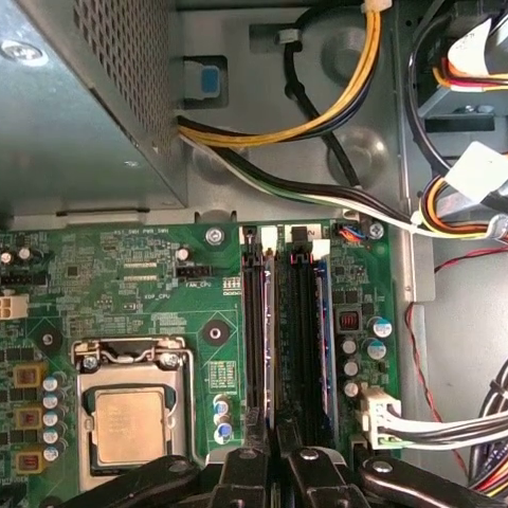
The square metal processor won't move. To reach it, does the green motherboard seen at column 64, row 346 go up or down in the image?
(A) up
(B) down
B

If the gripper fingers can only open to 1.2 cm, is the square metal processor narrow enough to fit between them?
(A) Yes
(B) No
B

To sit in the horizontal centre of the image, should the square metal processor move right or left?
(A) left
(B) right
B

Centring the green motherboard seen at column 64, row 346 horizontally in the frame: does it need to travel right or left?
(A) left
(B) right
B

